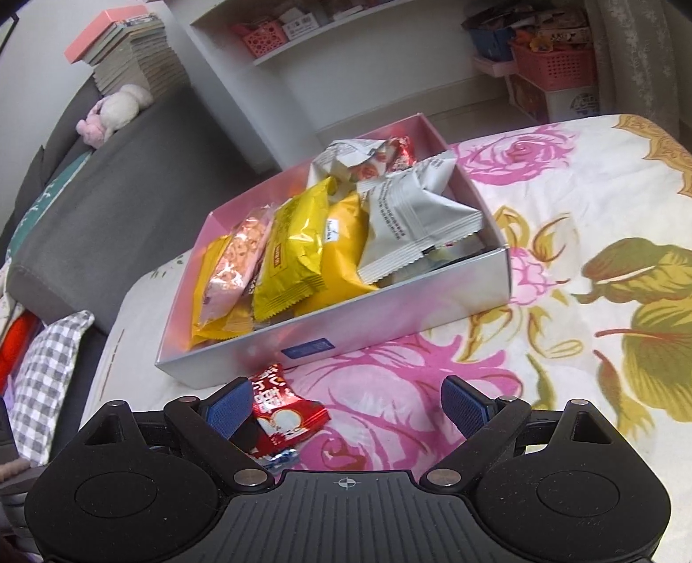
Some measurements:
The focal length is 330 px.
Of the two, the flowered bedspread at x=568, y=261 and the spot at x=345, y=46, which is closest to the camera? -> flowered bedspread at x=568, y=261
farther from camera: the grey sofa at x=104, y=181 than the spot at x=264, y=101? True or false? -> False
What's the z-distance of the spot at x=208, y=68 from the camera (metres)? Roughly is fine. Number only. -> 0.84
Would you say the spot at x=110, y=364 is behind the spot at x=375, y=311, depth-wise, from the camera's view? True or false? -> True
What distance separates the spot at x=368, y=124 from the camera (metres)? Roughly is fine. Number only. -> 1.07
